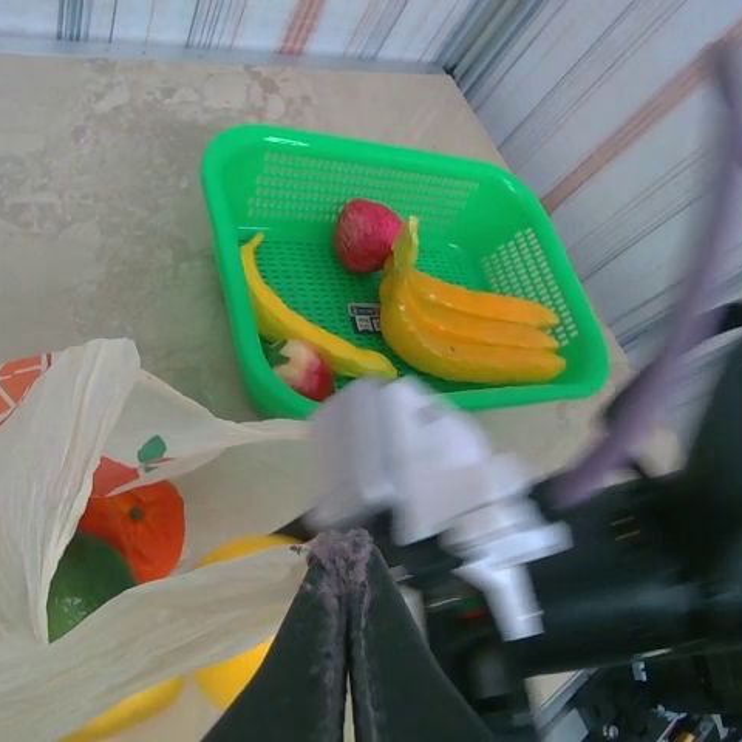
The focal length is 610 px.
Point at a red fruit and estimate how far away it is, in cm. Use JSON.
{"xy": [368, 224], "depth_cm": 56.1}
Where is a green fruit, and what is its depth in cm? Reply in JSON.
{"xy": [93, 572], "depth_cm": 30.8}
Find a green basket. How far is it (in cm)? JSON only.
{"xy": [275, 181], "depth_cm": 53.6}
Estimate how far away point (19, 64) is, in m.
0.540
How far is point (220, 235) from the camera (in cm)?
43.3
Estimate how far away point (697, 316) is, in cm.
11.1
